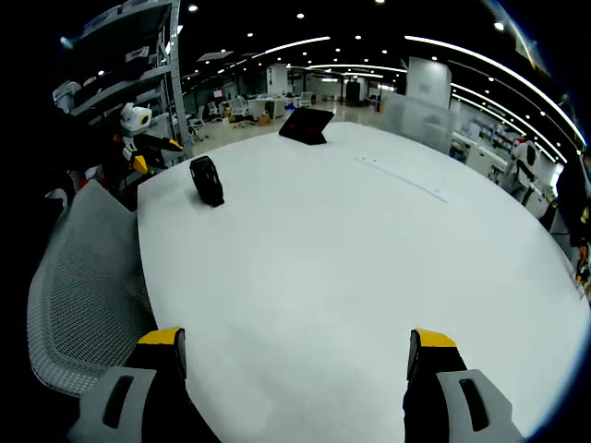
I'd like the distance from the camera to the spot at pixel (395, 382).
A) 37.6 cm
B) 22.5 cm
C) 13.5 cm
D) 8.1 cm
C

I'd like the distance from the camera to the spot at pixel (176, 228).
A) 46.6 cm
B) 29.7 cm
B

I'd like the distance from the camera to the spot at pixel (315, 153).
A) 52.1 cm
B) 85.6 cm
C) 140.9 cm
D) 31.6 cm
A

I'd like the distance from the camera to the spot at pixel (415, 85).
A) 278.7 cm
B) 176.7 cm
A

